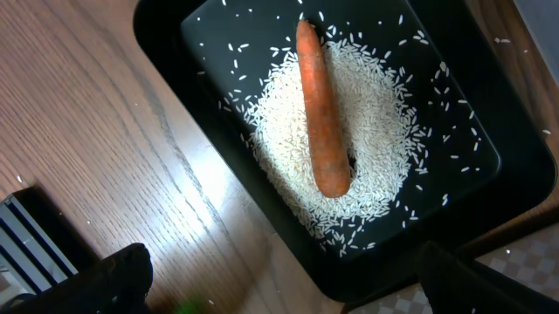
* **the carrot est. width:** 2 cm
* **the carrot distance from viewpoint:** 21 cm
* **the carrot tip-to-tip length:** 13 cm
